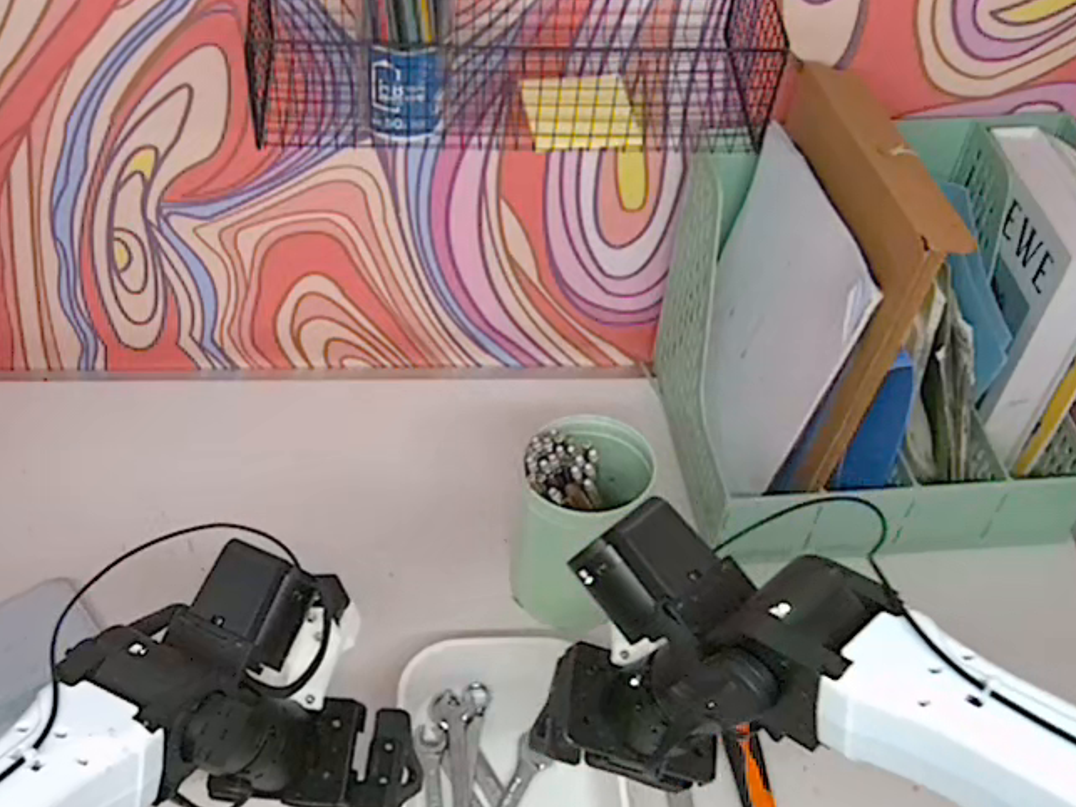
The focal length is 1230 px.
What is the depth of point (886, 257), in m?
0.89
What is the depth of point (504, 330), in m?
1.23
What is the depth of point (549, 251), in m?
1.16
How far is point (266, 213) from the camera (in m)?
1.13
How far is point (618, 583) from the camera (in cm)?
65.5
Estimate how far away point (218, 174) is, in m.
1.09
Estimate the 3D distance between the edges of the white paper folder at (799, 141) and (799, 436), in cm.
23.3
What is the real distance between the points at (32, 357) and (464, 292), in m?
0.44
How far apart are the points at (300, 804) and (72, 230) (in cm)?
63.2
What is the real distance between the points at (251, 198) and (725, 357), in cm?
44.9
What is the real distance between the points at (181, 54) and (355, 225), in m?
0.22
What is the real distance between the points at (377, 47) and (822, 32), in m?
0.41
